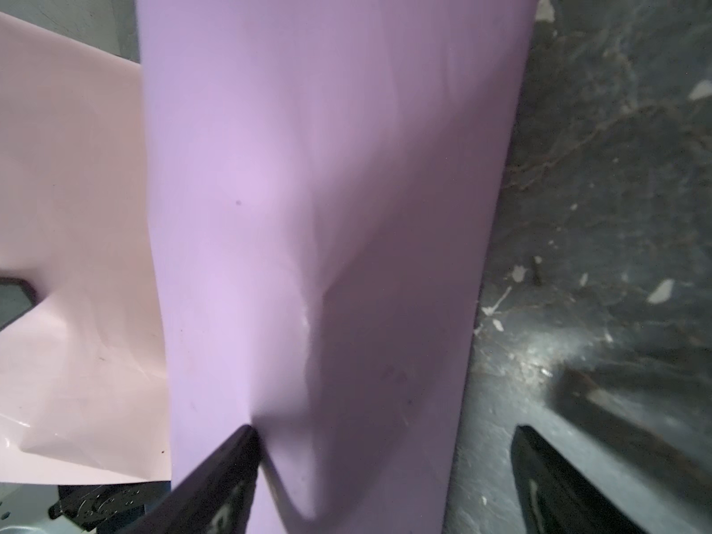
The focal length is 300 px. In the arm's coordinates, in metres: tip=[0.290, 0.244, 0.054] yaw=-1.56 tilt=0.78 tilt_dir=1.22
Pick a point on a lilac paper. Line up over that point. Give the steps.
Lilac paper: at (331, 115)
Going straight down, the gripper lands at: (455, 378)
Gap right in the picture ≈ 0.009 m, after correcting for the viewing angle (in raw pixels, the point is left of the landing spot)
Gap up in the picture ≈ 0.082 m
Picture right, in the arm's axes = (cos(yaw), sin(yaw)) = (cos(-1.56), sin(-1.56)) = (0.011, -1.000)
Picture up, in the arm's axes = (-sin(yaw), cos(yaw)) = (1.000, 0.011)
Move = gap right × picture right + gap up × picture up = 0.009 × (0.011, -1.000) + 0.082 × (1.000, 0.011) = (0.082, -0.008) m
Target = tip + move = (0.290, 0.244) + (0.082, -0.008) = (0.372, 0.236) m
Distance to move = √(0.082² + (-0.008)²) = 0.082 m
Lined up before the move (within 0.02 m)? 0.082 ≥ 0.02, so no
